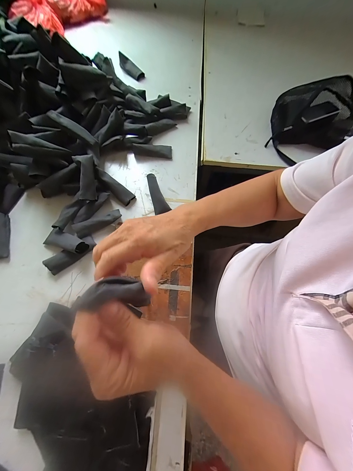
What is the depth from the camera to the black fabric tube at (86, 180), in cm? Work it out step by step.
Opposite edges: (82, 155), (90, 200)
Physical size parallel to the image plane ≈ 10.4 cm
Size in the image = √((90 − 82)² + (200 − 155)²) = 46 px
Focal length ≈ 180 px
Depth = focal length × physical size / size in the image = 180 × 10.4 / 46 = 40.7 cm
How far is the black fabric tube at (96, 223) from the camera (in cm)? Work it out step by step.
Opposite edges: (74, 232), (121, 214)
Physical size parallel to the image plane ≈ 11.3 cm
Size in the image = √((121 − 74)² + (232 − 214)²) = 50 px
Depth = focal length × physical size / size in the image = 180 × 11.3 / 50 = 40.7 cm
